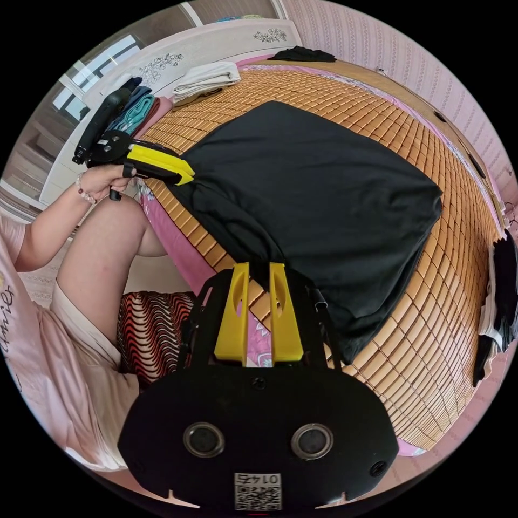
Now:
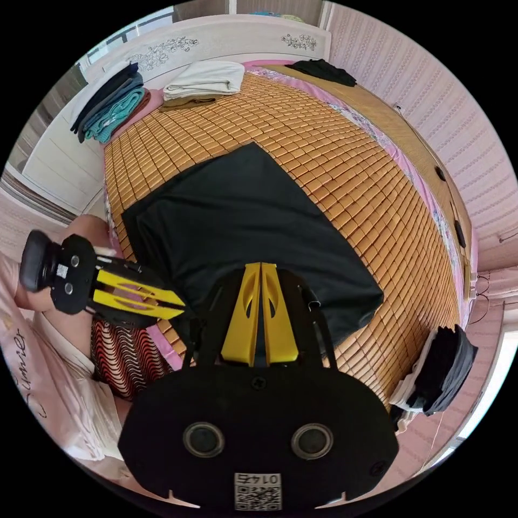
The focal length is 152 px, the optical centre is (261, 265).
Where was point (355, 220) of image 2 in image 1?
[384, 140]
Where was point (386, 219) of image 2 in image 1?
[409, 140]
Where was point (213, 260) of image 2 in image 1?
[266, 173]
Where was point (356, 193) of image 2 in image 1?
[375, 123]
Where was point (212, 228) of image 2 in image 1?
[258, 152]
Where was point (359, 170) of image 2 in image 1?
[369, 110]
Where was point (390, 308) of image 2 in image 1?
[450, 215]
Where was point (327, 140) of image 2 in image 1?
[332, 95]
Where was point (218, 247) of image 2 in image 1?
[269, 163]
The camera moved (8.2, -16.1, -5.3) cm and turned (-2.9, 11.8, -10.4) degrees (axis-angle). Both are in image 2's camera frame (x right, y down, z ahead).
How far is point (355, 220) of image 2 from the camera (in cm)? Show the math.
Match in image 1: (384, 140)
Lens distortion: too large to triangulate
Estimated depth ≈ 32.5 cm
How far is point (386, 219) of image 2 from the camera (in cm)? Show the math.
Match in image 1: (409, 140)
Lens distortion: too large to triangulate
Estimated depth ≈ 33.2 cm
